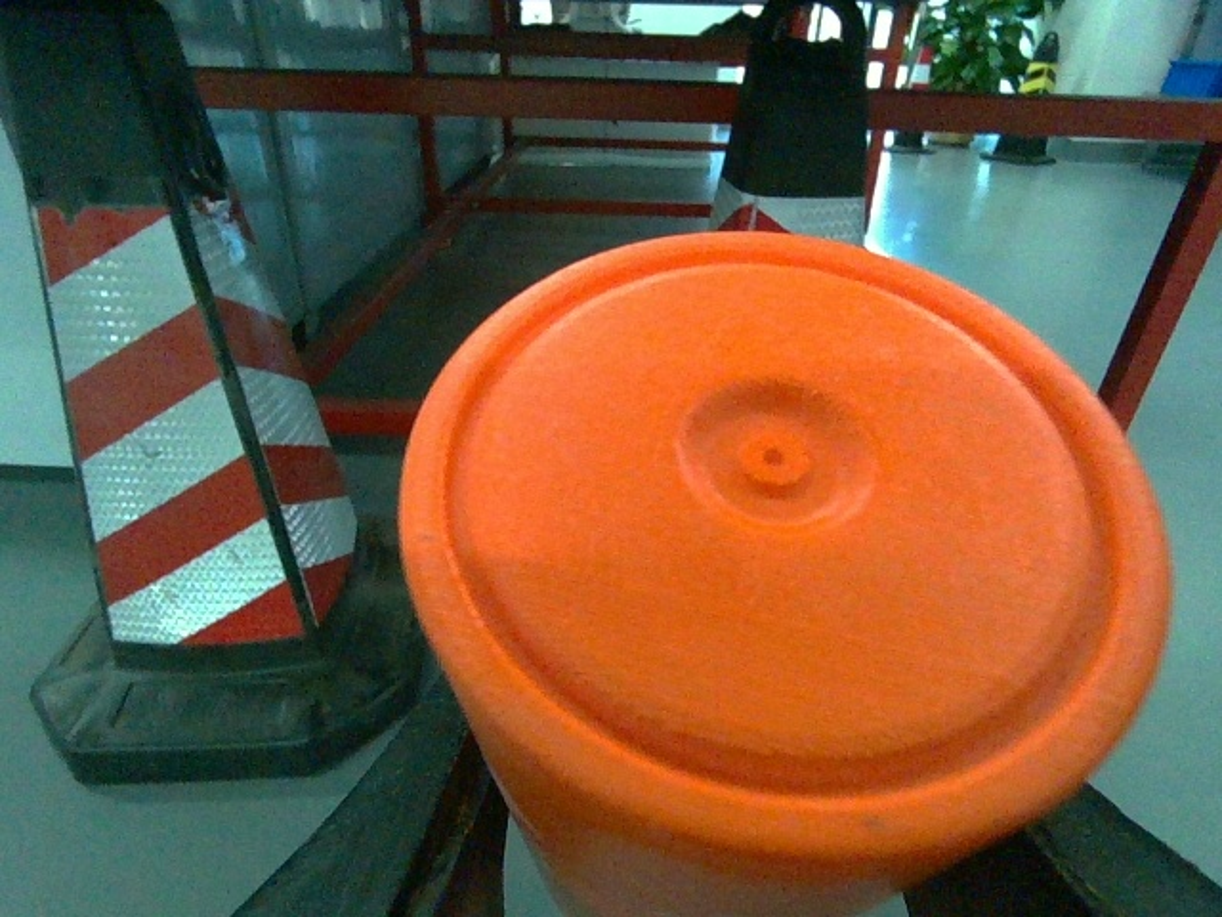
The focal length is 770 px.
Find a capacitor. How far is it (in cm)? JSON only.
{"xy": [774, 554], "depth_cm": 6.2}
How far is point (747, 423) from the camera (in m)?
0.06
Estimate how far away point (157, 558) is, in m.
0.68
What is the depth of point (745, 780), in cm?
6.5
